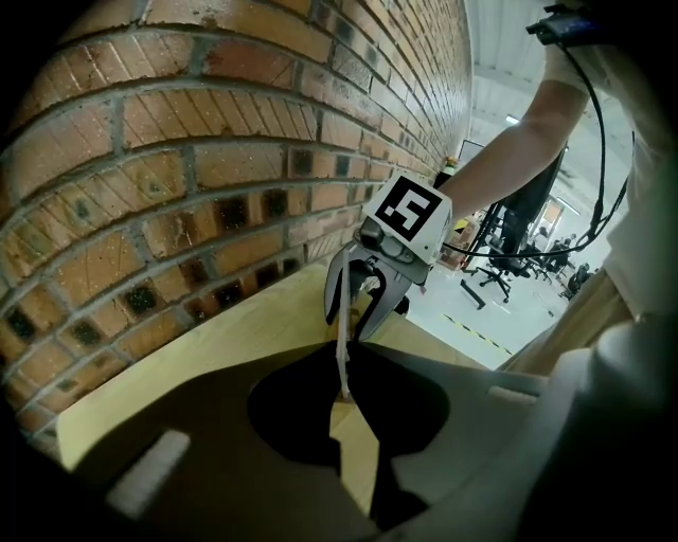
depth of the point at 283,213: 24 centimetres
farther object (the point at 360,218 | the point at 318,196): the point at 360,218
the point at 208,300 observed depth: 20 centimetres
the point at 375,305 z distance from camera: 18 centimetres
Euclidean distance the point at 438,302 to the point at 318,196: 153 centimetres
